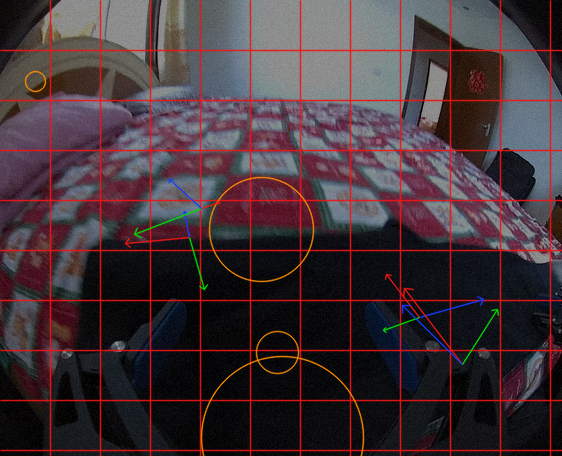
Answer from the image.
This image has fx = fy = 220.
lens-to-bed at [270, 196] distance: 0.216 metres
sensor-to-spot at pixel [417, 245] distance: 0.153 metres
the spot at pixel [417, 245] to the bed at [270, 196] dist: 0.148 metres
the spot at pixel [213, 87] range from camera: 1.804 metres
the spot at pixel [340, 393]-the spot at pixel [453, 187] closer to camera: the spot at pixel [340, 393]
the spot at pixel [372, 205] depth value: 0.229 metres
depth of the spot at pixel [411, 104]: 2.981 metres
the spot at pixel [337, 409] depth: 0.086 metres
